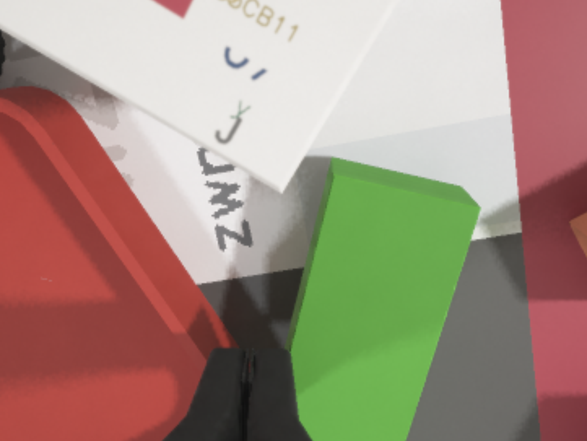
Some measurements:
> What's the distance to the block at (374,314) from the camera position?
around 0.164 metres
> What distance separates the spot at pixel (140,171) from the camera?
around 0.179 metres
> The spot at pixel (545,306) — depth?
around 0.186 metres
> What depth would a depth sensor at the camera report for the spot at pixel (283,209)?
around 0.181 metres
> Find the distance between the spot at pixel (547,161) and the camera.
around 0.174 metres
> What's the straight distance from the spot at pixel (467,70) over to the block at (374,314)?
around 0.069 metres
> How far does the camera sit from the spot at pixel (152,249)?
around 0.173 metres
